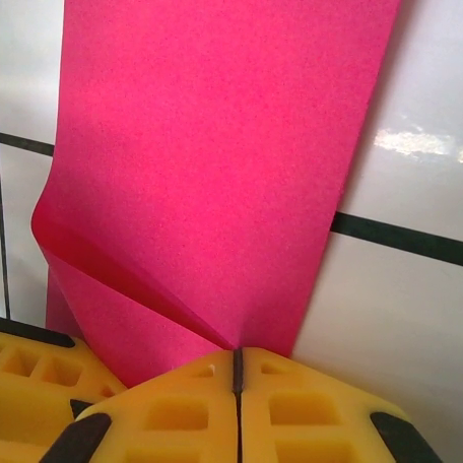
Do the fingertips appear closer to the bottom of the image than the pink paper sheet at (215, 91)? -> Yes
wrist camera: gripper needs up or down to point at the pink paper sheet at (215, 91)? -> Up
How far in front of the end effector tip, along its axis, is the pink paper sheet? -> Around 22 millimetres
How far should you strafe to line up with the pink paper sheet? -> Left 5 millimetres
